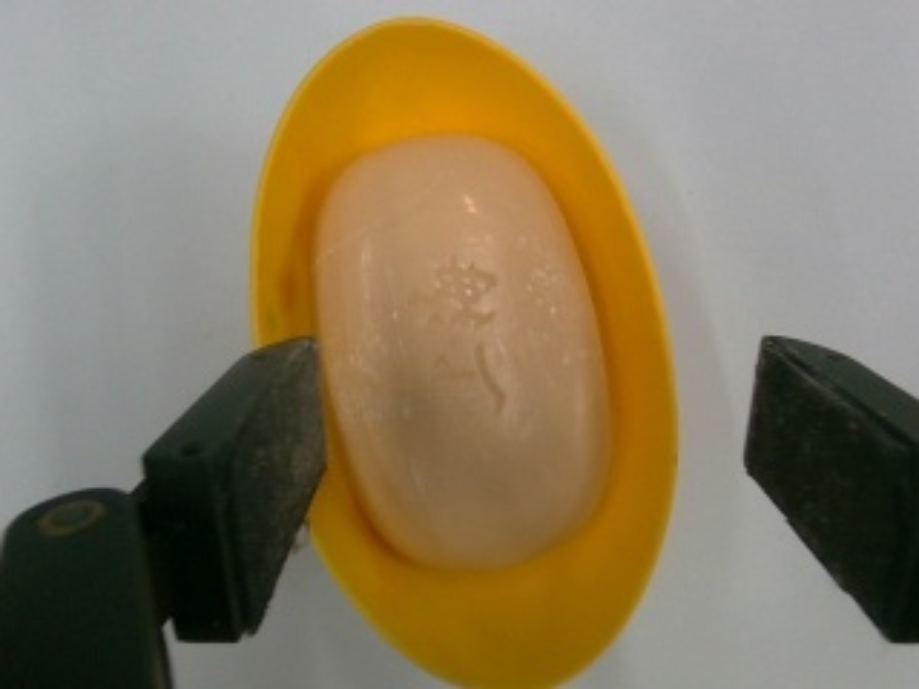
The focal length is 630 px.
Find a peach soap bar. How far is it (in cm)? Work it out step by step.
Location: (469, 374)
Edge pixels: (425, 137), (498, 571)
Apparent span = √((498 - 425)² + (571 - 137)²) = 440 px
Actual span ≈ 9.0 cm
Distance = focal length × actual span / apparent span = 630 × 9.0 / 440 = 12.9 cm
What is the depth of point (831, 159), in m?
0.187
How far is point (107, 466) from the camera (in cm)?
16.0
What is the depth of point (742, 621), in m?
0.165
